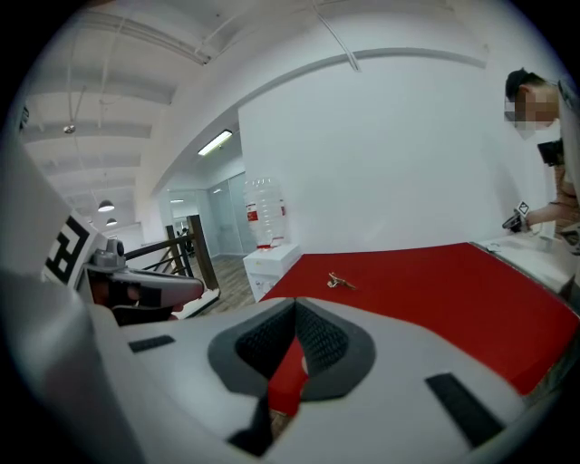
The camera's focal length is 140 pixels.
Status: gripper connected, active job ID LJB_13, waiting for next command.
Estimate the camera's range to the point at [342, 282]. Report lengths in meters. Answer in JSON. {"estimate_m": 0.542}
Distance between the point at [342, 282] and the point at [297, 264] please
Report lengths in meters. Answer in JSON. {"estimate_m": 0.357}
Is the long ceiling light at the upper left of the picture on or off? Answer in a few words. It is on
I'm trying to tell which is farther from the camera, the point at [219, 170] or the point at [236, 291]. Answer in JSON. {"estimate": "point at [219, 170]"}
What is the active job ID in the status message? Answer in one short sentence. The active job ID is LJB_13.
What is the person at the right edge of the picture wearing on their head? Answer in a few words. A dark cap
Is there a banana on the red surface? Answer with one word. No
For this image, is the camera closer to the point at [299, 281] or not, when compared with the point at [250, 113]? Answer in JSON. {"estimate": true}
